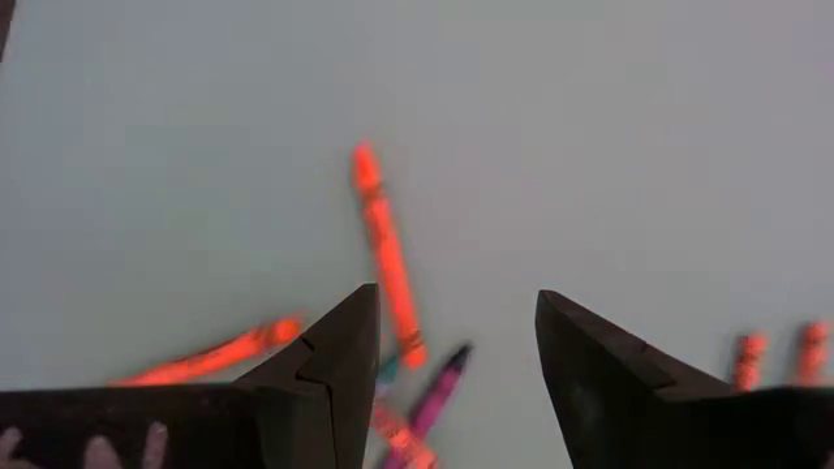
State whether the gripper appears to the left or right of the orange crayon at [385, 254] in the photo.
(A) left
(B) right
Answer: (B)
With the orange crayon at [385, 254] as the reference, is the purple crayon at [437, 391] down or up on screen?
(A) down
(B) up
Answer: (A)
